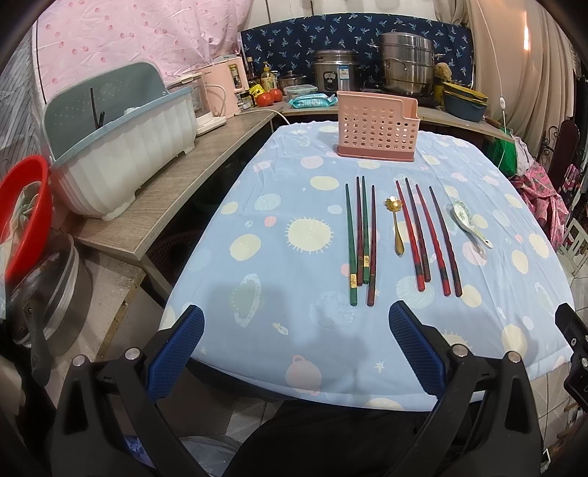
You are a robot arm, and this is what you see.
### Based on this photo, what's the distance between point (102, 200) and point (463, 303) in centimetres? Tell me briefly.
Estimated: 59.0 centimetres.

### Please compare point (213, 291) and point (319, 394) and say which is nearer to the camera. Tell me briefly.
Point (319, 394) sits closer.

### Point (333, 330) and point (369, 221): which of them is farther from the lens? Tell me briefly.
Point (369, 221) is further away.

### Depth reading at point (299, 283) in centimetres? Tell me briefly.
Somewhere near 26.7 centimetres.

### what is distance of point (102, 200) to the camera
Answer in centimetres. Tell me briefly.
About 30.3 centimetres.

